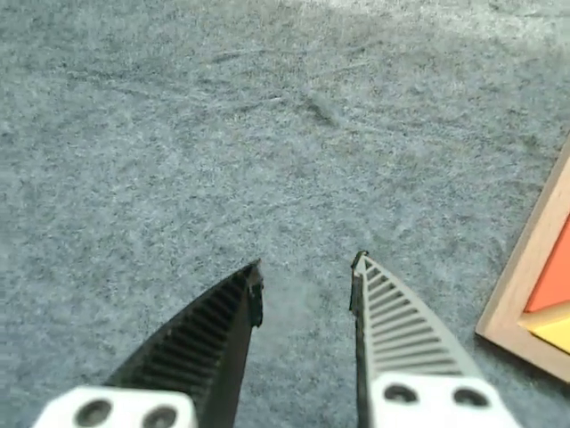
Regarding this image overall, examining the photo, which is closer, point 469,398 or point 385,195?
point 469,398

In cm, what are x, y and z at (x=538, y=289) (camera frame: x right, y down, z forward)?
(10.0, 2.9, 15.9)

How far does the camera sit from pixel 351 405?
162mm

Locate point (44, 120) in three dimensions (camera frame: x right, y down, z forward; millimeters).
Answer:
(-109, -43, 183)

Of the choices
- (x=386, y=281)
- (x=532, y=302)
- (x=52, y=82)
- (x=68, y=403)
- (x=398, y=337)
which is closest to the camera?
(x=68, y=403)

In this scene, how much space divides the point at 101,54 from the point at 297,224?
120mm

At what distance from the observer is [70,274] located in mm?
171

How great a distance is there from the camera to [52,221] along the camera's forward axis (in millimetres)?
175

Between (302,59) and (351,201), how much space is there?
0.225 feet

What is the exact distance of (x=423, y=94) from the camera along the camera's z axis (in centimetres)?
17.9

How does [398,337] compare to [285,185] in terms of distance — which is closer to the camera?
[398,337]

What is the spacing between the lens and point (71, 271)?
17.1 cm

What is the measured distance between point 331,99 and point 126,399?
14.5 cm

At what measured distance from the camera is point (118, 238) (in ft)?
0.57

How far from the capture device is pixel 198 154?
7.01 inches

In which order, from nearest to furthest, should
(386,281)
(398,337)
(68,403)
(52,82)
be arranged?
(68,403), (398,337), (386,281), (52,82)

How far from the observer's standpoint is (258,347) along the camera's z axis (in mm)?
167

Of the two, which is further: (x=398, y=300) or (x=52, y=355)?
(x=52, y=355)

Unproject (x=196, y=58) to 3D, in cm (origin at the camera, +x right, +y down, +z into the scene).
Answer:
(-4.0, -7.1, 18.5)

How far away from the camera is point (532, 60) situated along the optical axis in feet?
0.59

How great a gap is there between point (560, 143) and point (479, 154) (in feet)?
0.12

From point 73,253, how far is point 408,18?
0.18 meters

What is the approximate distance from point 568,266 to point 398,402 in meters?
0.13
